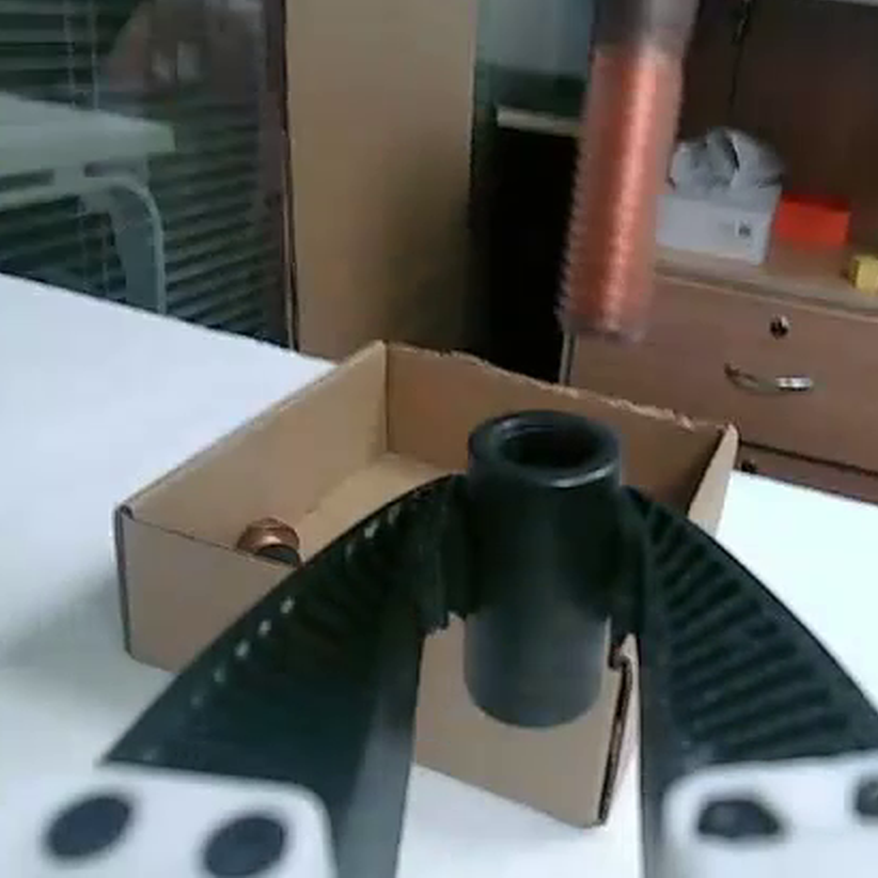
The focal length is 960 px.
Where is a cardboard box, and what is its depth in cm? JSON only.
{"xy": [189, 579], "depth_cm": 26.8}
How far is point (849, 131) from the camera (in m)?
1.295
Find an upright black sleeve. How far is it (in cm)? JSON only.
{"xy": [541, 571], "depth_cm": 12.2}
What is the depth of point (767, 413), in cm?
118.6
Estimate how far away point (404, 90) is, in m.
1.364
